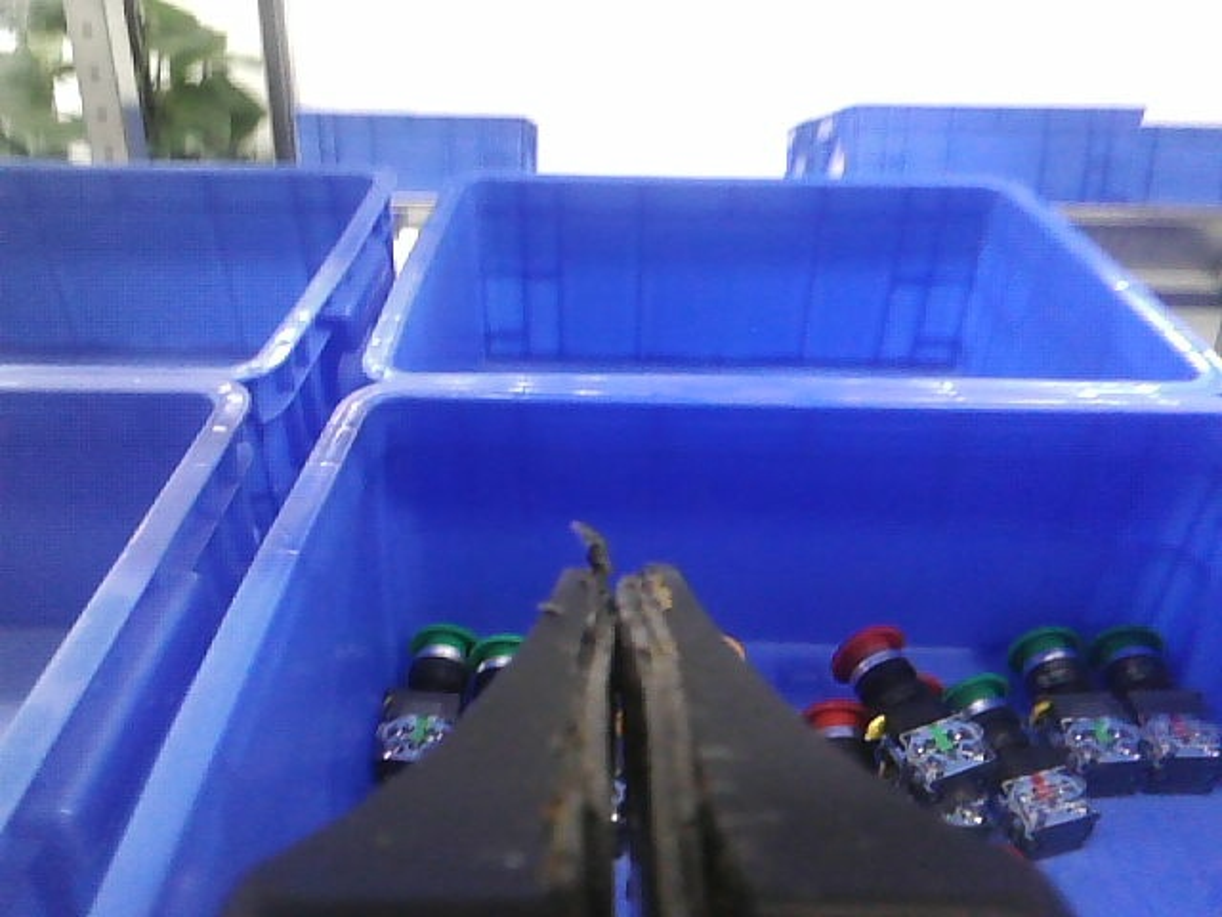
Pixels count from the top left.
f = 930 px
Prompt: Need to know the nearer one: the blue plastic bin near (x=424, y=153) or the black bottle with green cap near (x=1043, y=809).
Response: the black bottle with green cap

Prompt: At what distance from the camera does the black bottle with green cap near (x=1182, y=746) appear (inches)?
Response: 17.0 inches

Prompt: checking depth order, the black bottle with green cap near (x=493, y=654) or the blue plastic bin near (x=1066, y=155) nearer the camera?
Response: the black bottle with green cap

